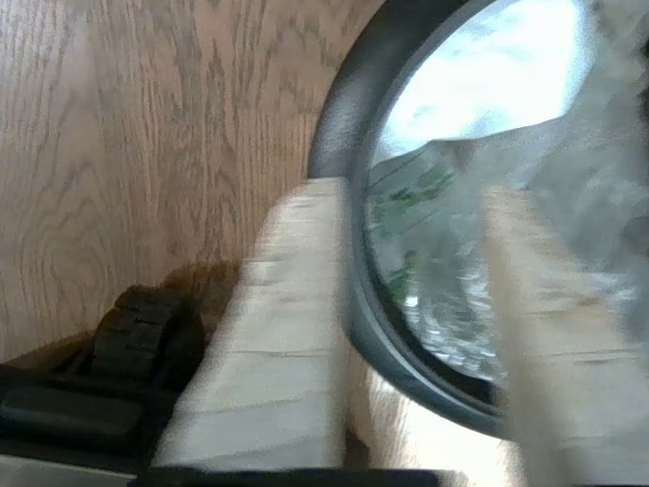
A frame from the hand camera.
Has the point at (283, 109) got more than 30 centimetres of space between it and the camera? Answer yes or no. Yes
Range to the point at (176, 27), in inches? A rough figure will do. 20 inches
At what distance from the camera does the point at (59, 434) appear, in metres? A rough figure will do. 0.41 metres
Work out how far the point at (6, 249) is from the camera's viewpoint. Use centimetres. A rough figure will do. 62 centimetres
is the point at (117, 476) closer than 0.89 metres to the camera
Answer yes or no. Yes
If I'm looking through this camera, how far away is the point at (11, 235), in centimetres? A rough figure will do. 61 centimetres
